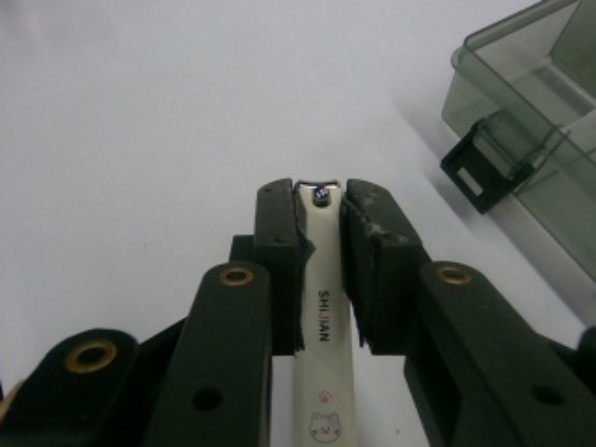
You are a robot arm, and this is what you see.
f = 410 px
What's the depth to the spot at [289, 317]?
8.2 centimetres
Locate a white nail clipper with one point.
[323, 315]
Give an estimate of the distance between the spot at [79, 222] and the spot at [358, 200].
13.8 centimetres
